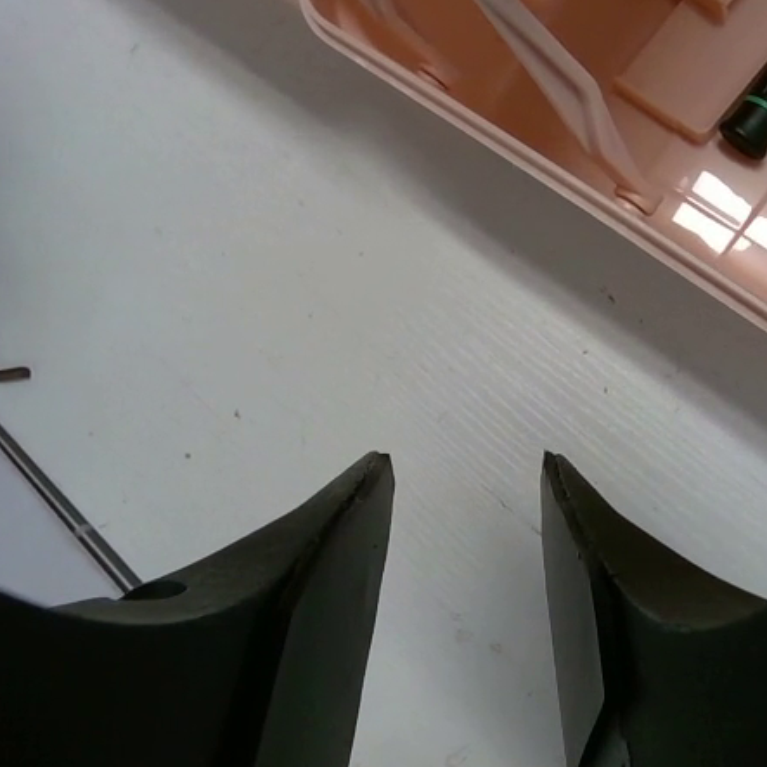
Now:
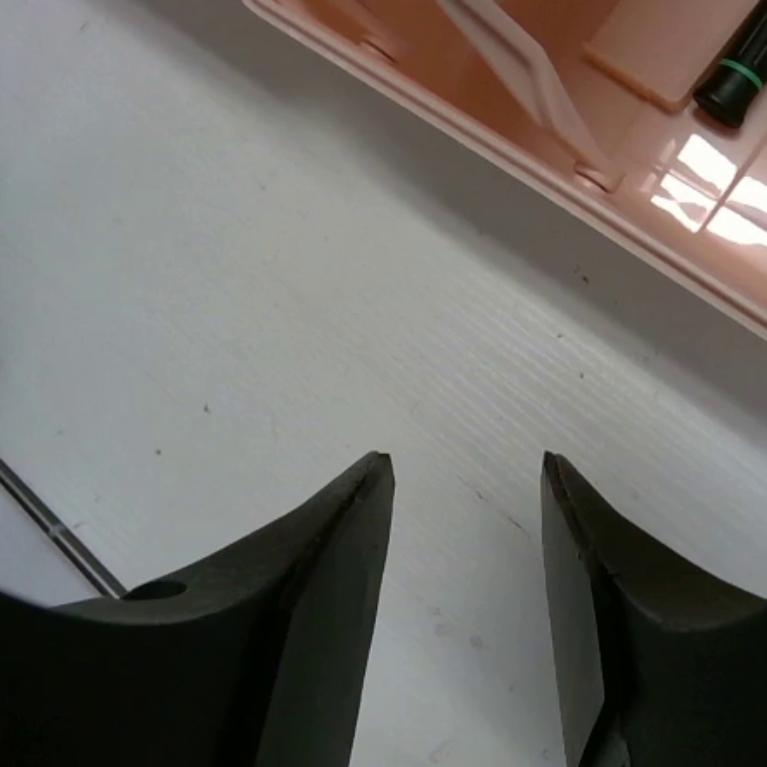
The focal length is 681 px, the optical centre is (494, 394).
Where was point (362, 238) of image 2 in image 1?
[397, 253]
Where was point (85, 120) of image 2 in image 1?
[132, 135]
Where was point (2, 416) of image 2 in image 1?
[35, 417]
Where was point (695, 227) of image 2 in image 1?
[720, 250]
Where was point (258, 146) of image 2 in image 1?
[299, 164]
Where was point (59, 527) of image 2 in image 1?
[85, 527]
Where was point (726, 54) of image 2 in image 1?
[751, 91]
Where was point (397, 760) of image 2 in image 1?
[413, 765]
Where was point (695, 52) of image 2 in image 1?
[721, 88]
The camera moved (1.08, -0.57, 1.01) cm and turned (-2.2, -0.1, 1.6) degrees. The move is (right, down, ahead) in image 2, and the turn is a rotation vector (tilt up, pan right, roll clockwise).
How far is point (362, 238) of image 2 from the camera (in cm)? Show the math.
In image 1: (397, 253)
Lens distortion: small
Without the rotation = (397, 253) rotated by (2.2, 0.1, -1.6) degrees = (393, 228)
Parallax in x = 393 - 362 = 31 px
Pixels from centre = 393 - 494 = -101 px
Depth = (focal length * move right - pixels from centre * move ahead) / parallax = (681 * 1.08 - (-101) * 1.01) / 31 = (735.48 - (-102.01)) / 31 = 837.49 / 31 = 27.0 cm
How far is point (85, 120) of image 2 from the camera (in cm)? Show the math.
In image 1: (132, 135)
Lens distortion: small
Without the rotation = (132, 135) rotated by (2.2, 0.1, -1.6) degrees = (120, 115)
Parallax in x = 120 - 85 = 35 px
Pixels from centre = 120 - 494 = -374 px
Depth = (focal length * move right - pixels from centre * move ahead) / parallax = (681 * 1.08 - (-374) * 1.01) / 35 = (735.48 - (-377.74)) / 35 = 1113.22 / 35 = 31.8 cm
